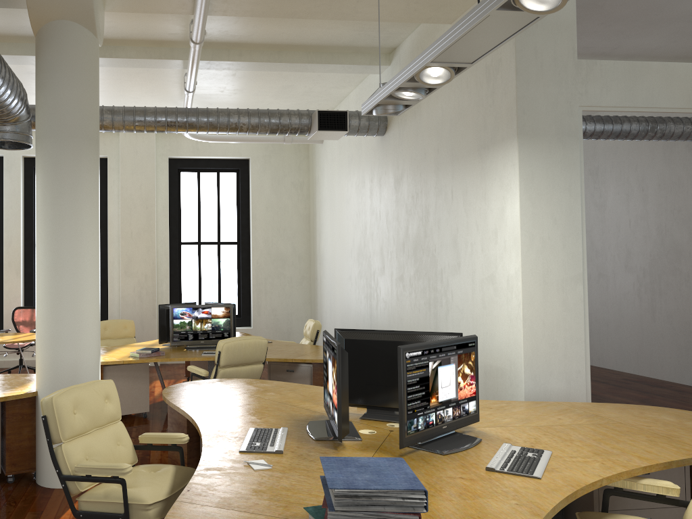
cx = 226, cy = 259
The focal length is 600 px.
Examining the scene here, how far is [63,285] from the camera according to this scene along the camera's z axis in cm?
474

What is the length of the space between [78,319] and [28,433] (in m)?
1.03

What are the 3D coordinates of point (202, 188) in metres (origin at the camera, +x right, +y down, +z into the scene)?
(-0.77, -2.29, 19.43)

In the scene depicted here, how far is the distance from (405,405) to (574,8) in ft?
13.1

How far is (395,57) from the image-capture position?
7.40 meters

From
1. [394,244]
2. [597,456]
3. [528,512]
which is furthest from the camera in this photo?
[394,244]

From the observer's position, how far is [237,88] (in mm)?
8900

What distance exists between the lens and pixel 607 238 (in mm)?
10237

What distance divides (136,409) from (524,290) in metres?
4.30

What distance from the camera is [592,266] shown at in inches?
418

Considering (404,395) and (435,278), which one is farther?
(435,278)

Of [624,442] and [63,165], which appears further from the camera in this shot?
[63,165]

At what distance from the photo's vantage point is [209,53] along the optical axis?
24.1 ft

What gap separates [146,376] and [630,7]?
6603mm

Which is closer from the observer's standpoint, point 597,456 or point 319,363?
point 597,456

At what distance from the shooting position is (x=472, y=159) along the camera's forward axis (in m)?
5.60

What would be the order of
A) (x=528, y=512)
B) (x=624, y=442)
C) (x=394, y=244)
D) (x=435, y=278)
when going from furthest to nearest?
(x=394, y=244), (x=435, y=278), (x=624, y=442), (x=528, y=512)

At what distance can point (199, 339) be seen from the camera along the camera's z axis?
24.6ft

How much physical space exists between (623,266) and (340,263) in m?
4.70

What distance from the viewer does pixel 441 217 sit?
6217 mm

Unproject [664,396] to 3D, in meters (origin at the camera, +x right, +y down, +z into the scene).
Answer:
(5.81, 1.81, 7.94)

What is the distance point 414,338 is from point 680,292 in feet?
24.6

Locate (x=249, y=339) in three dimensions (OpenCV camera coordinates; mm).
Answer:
(242, 828, 6194)
